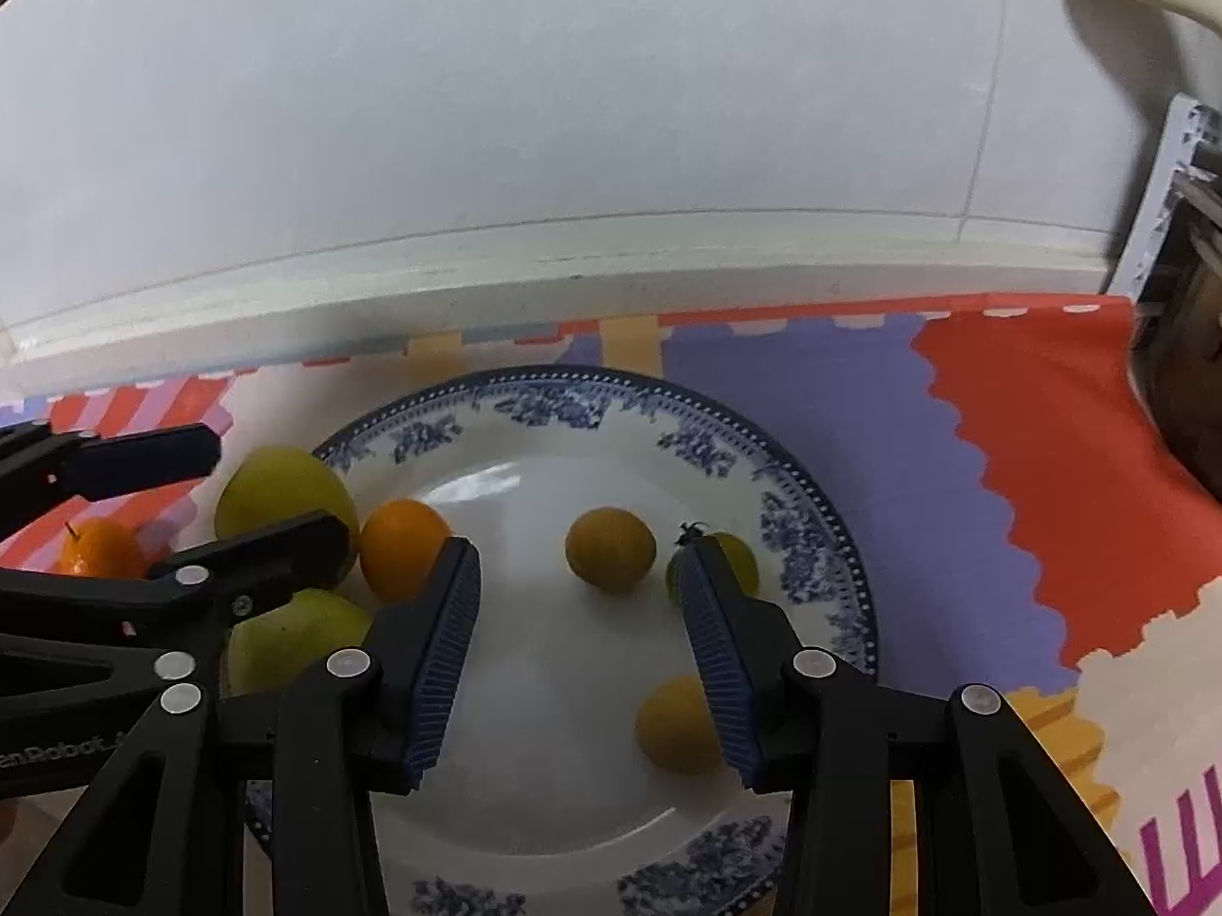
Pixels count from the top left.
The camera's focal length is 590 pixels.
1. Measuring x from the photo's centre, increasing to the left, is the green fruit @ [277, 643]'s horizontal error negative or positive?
positive
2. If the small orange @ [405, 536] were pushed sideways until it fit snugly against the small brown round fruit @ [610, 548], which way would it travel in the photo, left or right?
right
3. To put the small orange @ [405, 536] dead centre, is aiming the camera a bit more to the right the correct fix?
no
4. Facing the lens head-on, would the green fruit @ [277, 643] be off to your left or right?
right
